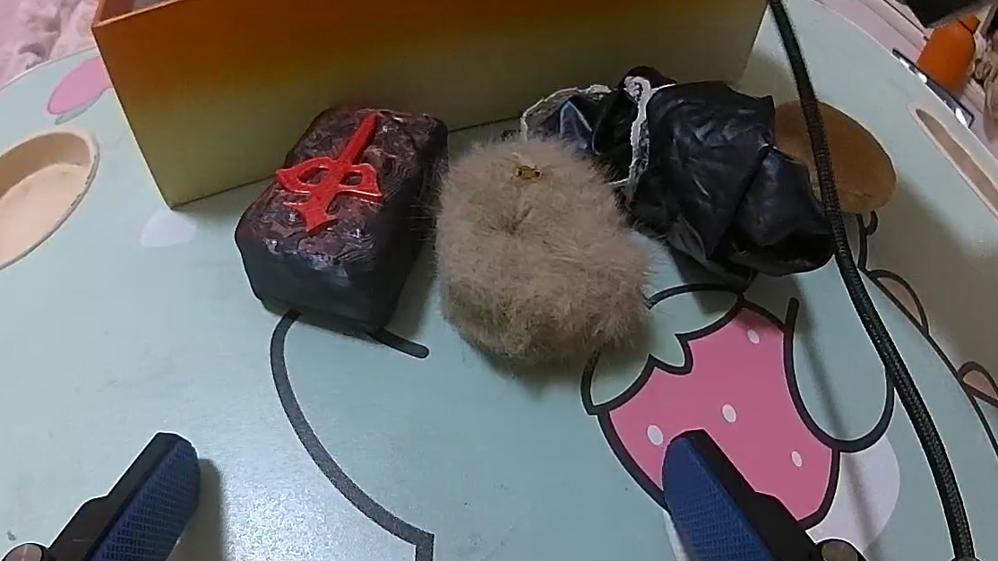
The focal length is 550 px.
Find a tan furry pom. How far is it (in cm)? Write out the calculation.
Pixel: (539, 258)
Edge pixels: (436, 250), (646, 250)
Apparent size = 646 − 436 = 210 px
Actual size ≈ 4.4 cm
Distance from the camera = focal length × actual size ÷ apparent size = 550 × 4.4 ÷ 210 = 11.5 cm
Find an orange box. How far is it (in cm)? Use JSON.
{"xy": [261, 7], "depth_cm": 12.1}
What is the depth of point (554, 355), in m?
0.128
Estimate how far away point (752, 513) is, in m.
0.073
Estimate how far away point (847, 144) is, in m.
0.147
